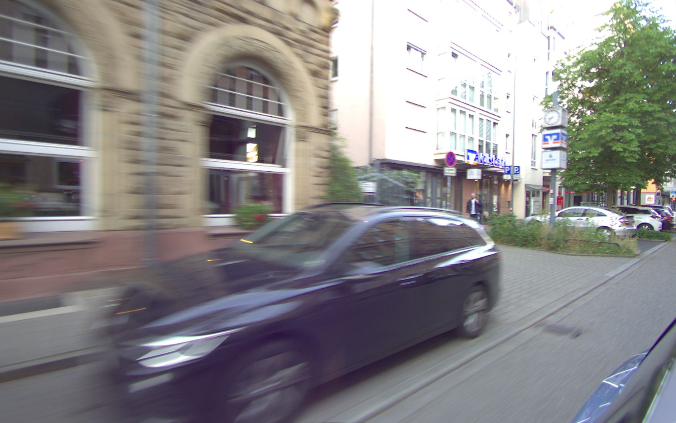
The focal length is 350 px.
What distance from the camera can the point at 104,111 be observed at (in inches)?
189

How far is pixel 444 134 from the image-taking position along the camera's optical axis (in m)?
18.5

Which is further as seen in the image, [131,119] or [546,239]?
[546,239]

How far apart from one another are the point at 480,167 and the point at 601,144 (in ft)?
21.1

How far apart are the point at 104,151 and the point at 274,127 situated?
326 cm

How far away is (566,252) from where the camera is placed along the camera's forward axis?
10.6 meters

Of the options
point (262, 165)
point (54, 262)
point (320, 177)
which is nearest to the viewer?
point (54, 262)

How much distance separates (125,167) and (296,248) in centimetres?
277

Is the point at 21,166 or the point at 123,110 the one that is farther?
the point at 21,166

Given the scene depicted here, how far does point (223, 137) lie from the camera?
33.2ft

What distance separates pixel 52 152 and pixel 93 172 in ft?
1.68

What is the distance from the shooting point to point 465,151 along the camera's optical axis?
1841cm

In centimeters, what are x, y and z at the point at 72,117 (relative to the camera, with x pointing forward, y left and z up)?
(510, 381, 127)

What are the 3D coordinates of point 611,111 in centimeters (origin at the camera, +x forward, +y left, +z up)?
(1455, -1157, 385)

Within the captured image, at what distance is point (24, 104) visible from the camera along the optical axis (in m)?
8.17

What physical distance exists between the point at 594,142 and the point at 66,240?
61.6 ft

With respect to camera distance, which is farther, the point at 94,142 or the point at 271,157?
the point at 271,157

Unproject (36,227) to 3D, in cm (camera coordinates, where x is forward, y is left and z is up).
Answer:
(459, 390, -25)

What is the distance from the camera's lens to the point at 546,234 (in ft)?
37.7

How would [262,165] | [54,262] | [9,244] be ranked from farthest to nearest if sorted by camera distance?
[262,165], [54,262], [9,244]

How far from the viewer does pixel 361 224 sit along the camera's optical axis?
3.00 metres

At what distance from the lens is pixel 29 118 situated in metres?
8.14

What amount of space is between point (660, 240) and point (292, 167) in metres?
16.4
